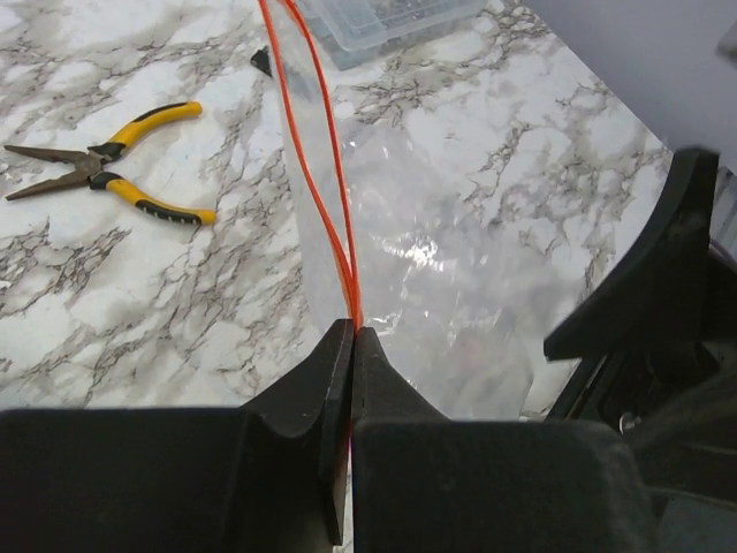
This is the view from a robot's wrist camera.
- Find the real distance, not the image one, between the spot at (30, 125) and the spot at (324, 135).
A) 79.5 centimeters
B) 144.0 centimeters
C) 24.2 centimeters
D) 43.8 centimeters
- C)
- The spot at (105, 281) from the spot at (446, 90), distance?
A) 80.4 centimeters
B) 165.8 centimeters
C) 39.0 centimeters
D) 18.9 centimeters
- C)
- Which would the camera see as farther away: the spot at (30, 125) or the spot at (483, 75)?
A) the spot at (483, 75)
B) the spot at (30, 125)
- A)
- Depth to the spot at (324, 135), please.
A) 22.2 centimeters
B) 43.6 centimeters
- B)
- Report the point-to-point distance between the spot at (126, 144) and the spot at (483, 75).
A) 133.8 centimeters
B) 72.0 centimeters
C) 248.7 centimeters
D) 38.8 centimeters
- D)
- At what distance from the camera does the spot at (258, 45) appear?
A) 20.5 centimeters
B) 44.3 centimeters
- B)
